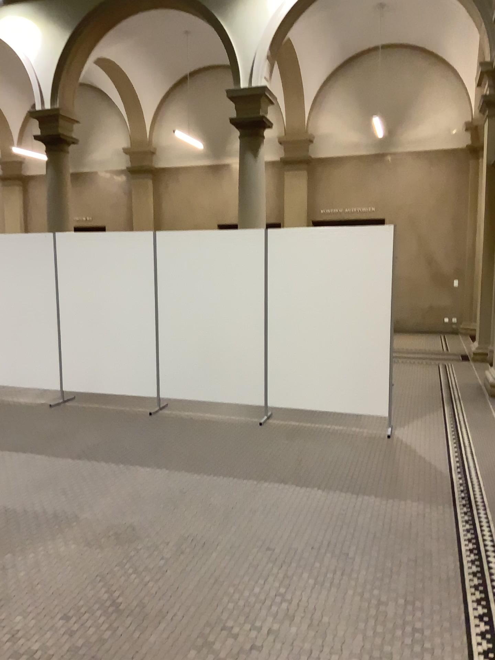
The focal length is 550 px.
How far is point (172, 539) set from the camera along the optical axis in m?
3.16

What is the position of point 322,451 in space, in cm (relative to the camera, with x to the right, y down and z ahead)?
(62, 105, 450)

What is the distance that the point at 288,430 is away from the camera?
493 cm

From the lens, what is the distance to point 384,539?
3.16m

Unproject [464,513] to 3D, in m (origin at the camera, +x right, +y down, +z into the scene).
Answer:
(1.37, 1.20, 3.47)

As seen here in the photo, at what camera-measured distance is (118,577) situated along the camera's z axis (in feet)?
9.10

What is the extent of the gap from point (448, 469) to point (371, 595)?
1.78 m

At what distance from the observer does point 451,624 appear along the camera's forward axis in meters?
2.40

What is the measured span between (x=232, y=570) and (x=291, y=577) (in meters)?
0.31

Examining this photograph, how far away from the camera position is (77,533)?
3217 millimetres

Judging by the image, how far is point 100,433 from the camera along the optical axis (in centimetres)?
484

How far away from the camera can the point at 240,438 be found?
15.6 feet

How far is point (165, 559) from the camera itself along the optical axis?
2.94m

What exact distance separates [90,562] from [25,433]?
7.25 feet

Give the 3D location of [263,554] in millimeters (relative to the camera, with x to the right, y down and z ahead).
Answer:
(90, 1263, 3000)
